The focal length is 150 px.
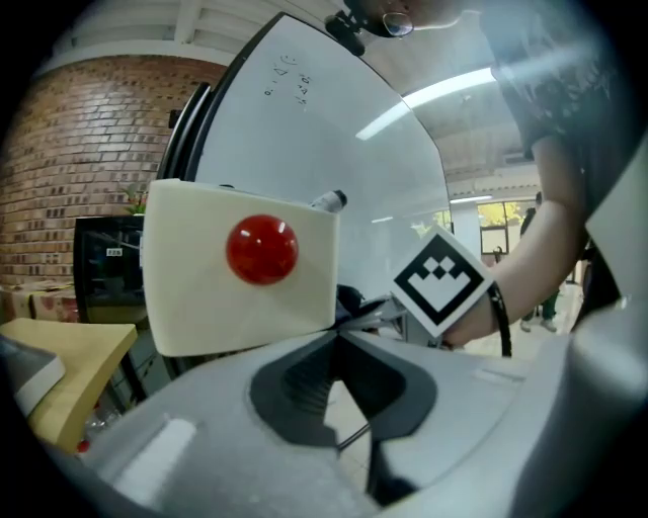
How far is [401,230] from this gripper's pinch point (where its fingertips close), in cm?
41.7

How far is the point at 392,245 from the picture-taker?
42.2 centimetres

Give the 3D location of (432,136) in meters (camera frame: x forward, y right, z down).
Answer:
(1.584, 1.479, -1.751)

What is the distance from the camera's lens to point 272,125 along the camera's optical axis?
0.214 meters

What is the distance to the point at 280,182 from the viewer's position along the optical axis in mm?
240

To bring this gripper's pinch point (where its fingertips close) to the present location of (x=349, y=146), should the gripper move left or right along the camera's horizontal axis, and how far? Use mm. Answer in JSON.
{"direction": "right", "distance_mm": 40}

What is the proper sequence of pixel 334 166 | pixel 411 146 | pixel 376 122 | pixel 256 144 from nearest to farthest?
1. pixel 256 144
2. pixel 334 166
3. pixel 376 122
4. pixel 411 146

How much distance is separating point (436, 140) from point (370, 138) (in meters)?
2.302

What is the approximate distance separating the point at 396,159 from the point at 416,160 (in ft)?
0.525

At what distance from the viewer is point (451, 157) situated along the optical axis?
1942 mm

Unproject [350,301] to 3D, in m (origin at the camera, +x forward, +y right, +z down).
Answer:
(0.213, 0.031, 0.063)

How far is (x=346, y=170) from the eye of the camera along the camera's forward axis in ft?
1.007

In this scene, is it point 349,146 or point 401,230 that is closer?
point 349,146

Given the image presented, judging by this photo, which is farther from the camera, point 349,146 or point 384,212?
point 384,212

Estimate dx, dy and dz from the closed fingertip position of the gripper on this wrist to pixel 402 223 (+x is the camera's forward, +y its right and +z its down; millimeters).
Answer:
(329, 217, -162)

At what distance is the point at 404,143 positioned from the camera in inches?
17.30

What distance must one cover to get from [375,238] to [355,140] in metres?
0.252

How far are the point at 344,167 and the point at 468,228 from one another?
4.721 meters

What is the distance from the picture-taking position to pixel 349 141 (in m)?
0.308

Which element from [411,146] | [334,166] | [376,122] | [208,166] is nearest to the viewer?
[208,166]

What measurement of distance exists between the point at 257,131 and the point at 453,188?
4242 millimetres

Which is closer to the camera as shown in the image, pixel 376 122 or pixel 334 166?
pixel 334 166

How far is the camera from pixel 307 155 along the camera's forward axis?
255mm

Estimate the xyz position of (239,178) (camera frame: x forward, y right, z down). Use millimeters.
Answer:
(203, -140, -125)

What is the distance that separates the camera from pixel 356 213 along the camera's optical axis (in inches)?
13.15

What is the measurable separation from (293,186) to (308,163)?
0.190ft
